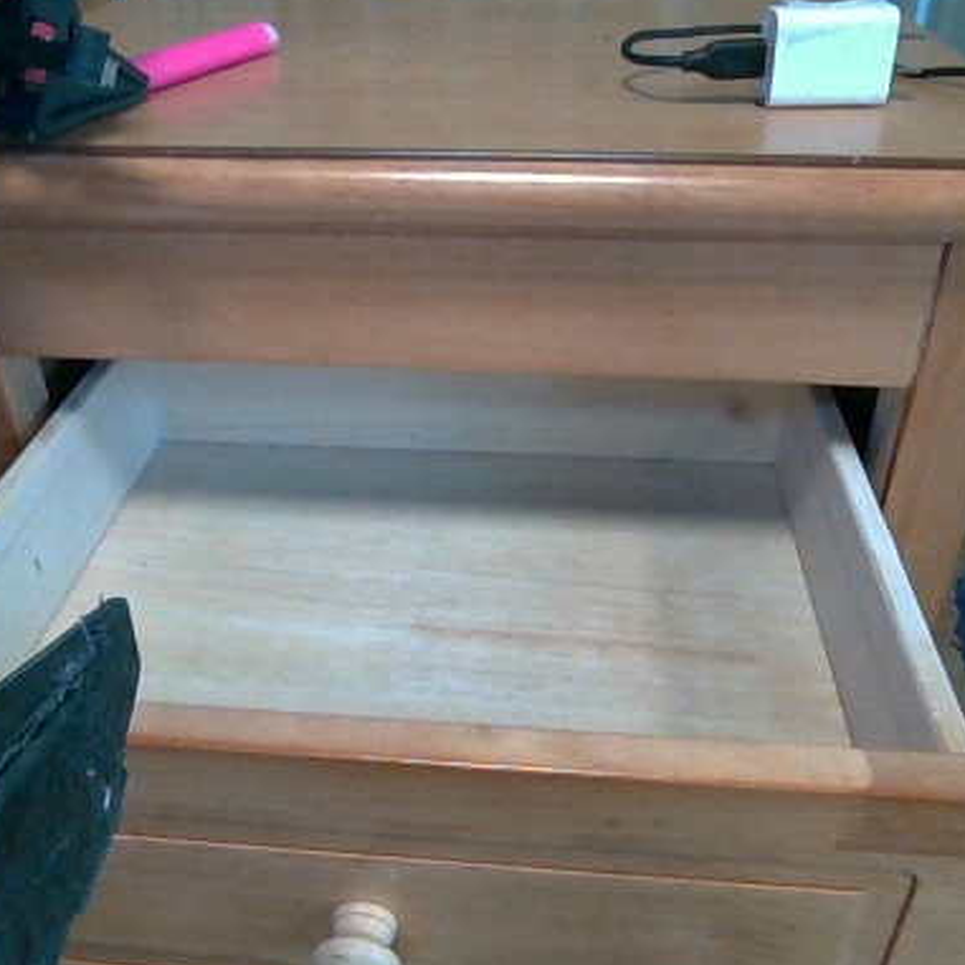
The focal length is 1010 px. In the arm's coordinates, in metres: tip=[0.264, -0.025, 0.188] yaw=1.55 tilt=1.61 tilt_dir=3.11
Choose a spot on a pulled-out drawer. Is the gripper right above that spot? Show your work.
Pulled-out drawer: at (302, 743)
Spot straight below the gripper: below the image
Gap right in the image ≈ -0.050 m
Gap up in the image ≈ 0.107 m
Image right, in the arm's axes = (cos(yaw), sin(yaw)) = (cos(1.55), sin(1.55)) = (0.021, 1.000)
Image up, in the arm's axes = (-sin(yaw), cos(yaw)) = (-1.000, 0.021)
Move = gap right × image right + gap up × image up = -0.050 × (0.021, 1.000) + 0.107 × (-1.000, 0.021) = (-0.108, -0.048) m
Goal = tip + move = (0.264, -0.025) + (-0.108, -0.048) = (0.156, -0.073) m
Distance to move = √((-0.108)² + (-0.048)²) = 0.118 m
Lined up (within 0.02 m)? 0.118 ≥ 0.02, so no
